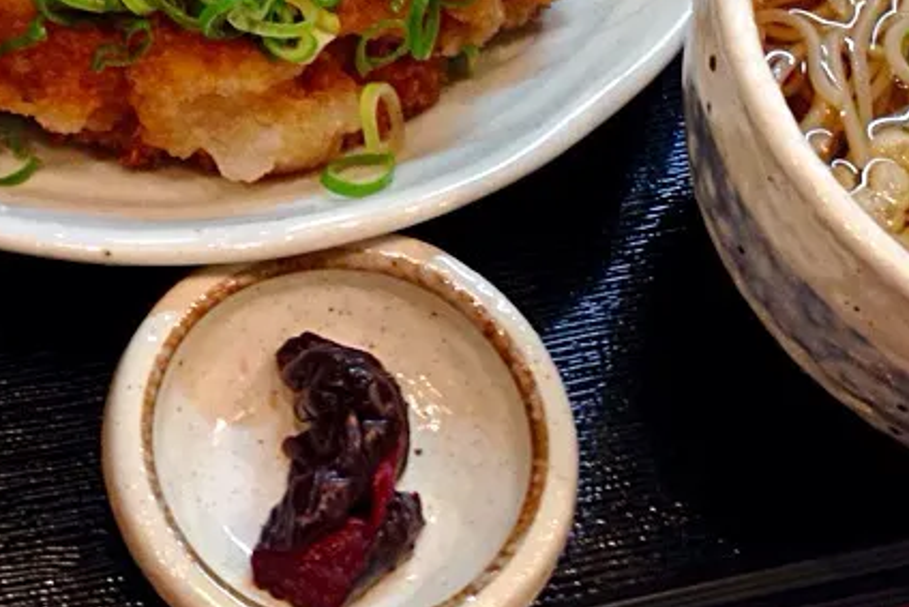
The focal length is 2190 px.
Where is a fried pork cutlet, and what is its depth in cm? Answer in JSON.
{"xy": [183, 73], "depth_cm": 41.6}
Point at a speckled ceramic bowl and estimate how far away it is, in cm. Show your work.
Pixel: (239, 460)
Opposite edges: (110, 412), (573, 498)
Size in the image = √((573 - 110)² + (498 - 412)²) = 471 px
Physical size ≈ 8.2 cm
Distance from the camera = focal length · physical size / size in the image = 2190 · 8.2 / 471 = 38.1 cm
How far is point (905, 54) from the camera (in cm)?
39.8
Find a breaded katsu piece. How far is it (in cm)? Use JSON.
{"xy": [153, 78], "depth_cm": 41.8}
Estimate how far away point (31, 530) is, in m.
0.38
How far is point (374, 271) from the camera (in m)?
0.40
